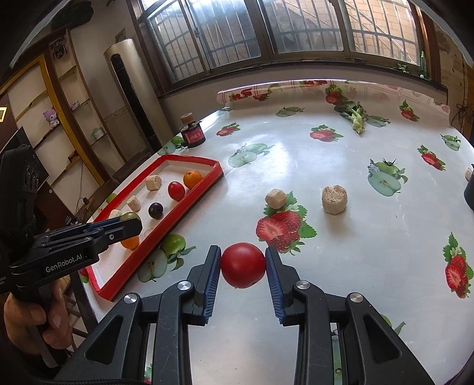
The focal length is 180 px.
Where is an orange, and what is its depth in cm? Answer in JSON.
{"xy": [193, 177], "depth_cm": 30.7}
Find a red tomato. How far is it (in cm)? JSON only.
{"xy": [242, 262], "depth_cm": 11.1}
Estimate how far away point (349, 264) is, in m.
0.162
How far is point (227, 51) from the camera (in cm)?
128.3
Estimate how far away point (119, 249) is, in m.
0.264
